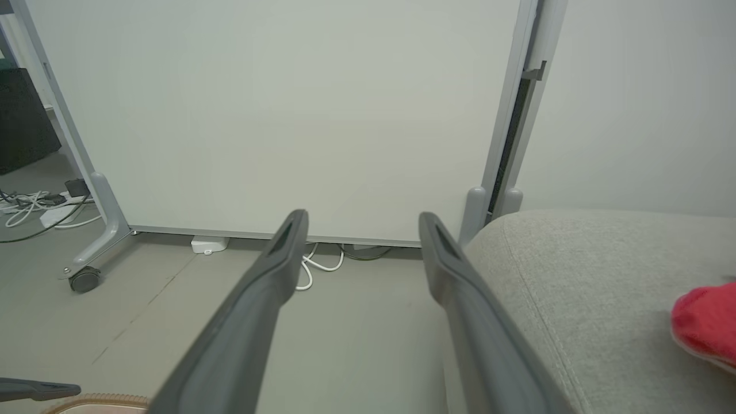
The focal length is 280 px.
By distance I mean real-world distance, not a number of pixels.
the spot at (x=116, y=104) to the spot at (x=458, y=304) dist = 823 millimeters.
shallower of the spot at (x=458, y=304) and the spot at (x=337, y=56) = The spot at (x=458, y=304).
more distant: the spot at (x=328, y=214) or the spot at (x=212, y=37) = The spot at (x=328, y=214).
camera-to-spot at (x=204, y=135) distance = 623 millimeters.
point-to-point distance the spot at (x=328, y=214)–the spot at (x=212, y=37) = 433 millimeters.
spatial distance the spot at (x=285, y=68) to the spot at (x=337, y=56) = 105 millimeters.
measured depth of the spot at (x=285, y=68) = 537 millimeters.
